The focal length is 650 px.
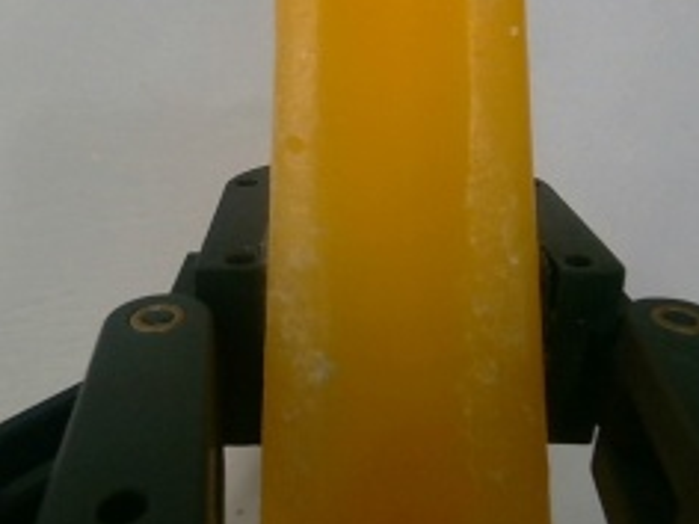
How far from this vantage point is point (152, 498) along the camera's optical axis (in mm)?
53

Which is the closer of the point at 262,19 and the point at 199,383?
the point at 199,383

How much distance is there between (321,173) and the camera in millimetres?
78

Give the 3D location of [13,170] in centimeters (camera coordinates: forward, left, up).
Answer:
(14.5, 7.7, 2.1)

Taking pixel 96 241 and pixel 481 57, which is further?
pixel 96 241

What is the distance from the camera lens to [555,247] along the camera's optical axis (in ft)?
0.282

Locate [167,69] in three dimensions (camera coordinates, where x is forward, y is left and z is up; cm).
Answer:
(15.2, 4.4, 4.6)

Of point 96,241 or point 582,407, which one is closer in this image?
point 582,407

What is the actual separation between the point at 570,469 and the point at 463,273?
8.8cm

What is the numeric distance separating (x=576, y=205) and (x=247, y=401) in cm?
10.5

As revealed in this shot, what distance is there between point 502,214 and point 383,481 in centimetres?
3.3

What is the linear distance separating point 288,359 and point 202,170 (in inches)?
3.41

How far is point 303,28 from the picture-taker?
82 mm

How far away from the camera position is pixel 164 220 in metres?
0.147

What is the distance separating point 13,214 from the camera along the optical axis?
0.471 ft

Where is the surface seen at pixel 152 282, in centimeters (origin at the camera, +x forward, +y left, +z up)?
(14.4, 4.4, -0.5)

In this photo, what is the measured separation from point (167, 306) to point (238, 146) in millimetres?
78

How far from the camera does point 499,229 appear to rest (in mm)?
77

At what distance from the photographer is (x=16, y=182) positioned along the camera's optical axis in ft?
0.475

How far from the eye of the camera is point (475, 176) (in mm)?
77

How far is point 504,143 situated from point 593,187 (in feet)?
0.294
